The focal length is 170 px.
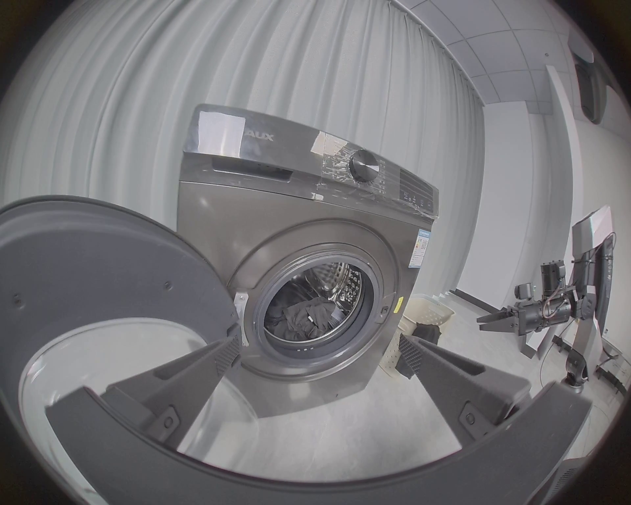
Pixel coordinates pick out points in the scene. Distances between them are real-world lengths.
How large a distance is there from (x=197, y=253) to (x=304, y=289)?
0.546m

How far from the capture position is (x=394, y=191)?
1.096ft

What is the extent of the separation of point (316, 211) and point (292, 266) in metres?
0.107

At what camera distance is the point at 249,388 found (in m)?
0.357

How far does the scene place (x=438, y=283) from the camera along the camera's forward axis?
1699mm

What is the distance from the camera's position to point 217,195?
225 millimetres

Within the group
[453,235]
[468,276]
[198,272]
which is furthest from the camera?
[468,276]

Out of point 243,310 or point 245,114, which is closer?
point 245,114

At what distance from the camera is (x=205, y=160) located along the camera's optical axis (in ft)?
0.659

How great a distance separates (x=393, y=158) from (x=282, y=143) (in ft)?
3.307

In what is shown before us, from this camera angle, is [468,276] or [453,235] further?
[468,276]

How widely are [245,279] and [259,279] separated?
2.4 cm

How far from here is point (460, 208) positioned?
147.1 cm

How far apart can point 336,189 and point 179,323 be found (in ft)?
0.972

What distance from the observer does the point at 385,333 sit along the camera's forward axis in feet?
1.635

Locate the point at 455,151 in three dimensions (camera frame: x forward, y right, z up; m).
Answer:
(1.212, 1.358, 0.980)

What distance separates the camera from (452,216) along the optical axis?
1.423 meters

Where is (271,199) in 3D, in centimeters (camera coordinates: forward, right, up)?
(25.6, -6.9, 8.2)

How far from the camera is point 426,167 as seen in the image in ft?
3.579

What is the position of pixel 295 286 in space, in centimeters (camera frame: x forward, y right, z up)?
(67.5, -7.9, -13.9)

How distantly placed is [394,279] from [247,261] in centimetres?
37.0

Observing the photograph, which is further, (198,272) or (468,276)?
(468,276)

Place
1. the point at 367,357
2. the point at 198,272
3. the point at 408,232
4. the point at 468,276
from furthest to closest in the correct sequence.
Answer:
1. the point at 468,276
2. the point at 367,357
3. the point at 408,232
4. the point at 198,272
